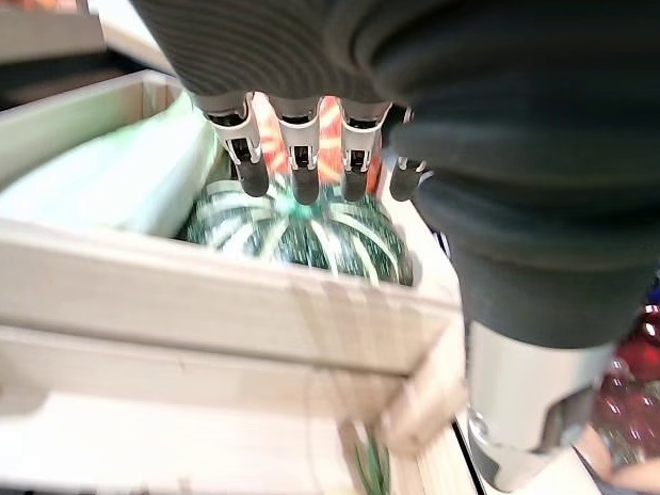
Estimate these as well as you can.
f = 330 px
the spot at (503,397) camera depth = 0.08 m
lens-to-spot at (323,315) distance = 0.25 m
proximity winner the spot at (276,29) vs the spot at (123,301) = the spot at (276,29)
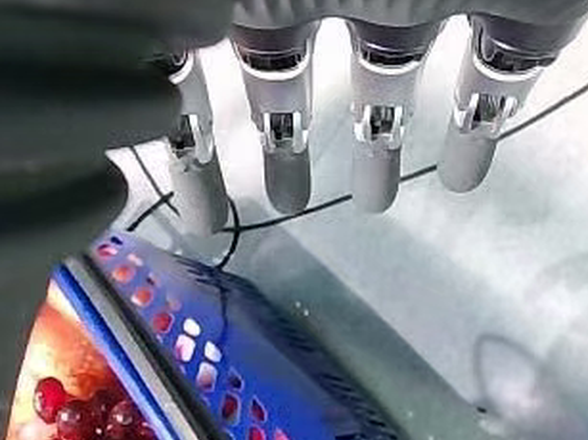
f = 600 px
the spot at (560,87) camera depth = 0.63 m
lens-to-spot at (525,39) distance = 0.13 m
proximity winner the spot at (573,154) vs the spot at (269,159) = the spot at (269,159)
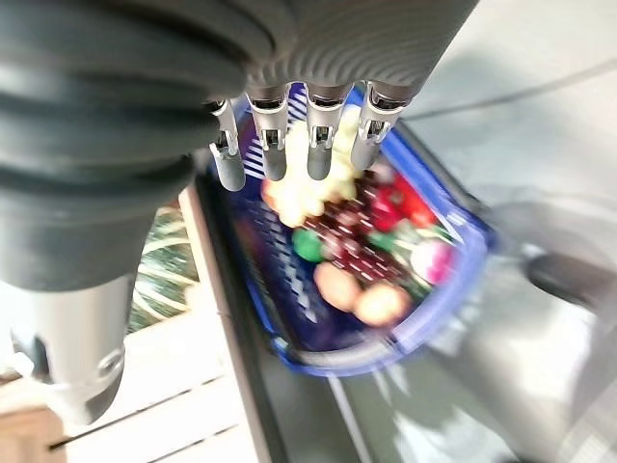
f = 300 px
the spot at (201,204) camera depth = 0.54 m
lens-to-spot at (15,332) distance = 0.06 m
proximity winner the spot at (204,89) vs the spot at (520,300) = the spot at (204,89)
